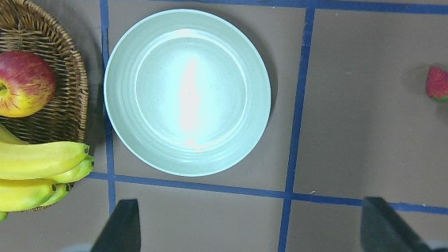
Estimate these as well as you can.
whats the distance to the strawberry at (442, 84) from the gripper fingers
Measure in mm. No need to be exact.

About 328 mm

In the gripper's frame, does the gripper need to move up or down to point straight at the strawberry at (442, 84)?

Up

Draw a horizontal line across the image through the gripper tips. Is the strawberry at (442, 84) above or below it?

Above

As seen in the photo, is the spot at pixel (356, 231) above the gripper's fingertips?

No

